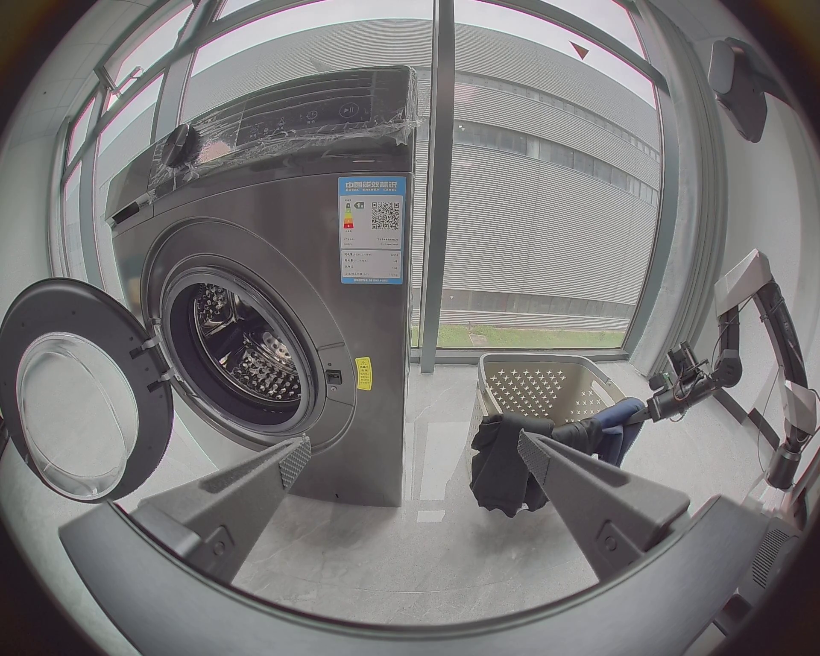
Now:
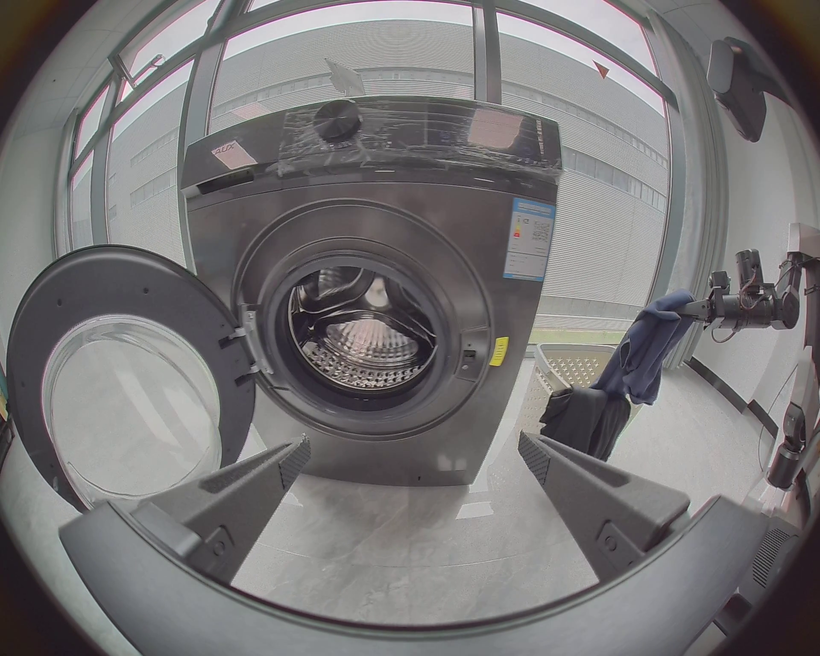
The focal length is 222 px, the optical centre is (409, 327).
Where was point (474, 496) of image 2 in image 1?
[401, 520]
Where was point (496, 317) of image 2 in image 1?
[345, 333]
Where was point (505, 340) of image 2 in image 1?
[366, 360]
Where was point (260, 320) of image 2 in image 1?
[164, 333]
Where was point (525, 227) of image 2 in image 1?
[360, 214]
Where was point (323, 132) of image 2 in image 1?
[167, 160]
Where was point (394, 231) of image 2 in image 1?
[228, 244]
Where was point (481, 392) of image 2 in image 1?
[361, 417]
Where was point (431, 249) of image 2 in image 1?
[261, 257]
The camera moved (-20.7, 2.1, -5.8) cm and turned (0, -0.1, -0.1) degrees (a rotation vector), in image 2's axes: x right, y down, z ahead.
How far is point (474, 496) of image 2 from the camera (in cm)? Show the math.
In image 1: (401, 520)
Lens distortion: too large to triangulate
Estimated depth ~ 53.5 cm
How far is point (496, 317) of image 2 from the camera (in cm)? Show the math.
In image 1: (345, 333)
Lens distortion: small
With the camera's turn undone = (345, 333) rotated by (0, 0.1, 0.1) degrees = (345, 333)
Parallax in x = 345 - 496 = -151 px
Pixels from centre = 345 - 409 = -64 px
Depth = (focal length * move right - pixels from centre * move ahead) / parallax = (222 * (-20.7) - (-64) * (-5.8)) / (-151) = (-4595.4 - 371.2) / (-151) = -4966.6 / (-151) = 32.9 cm
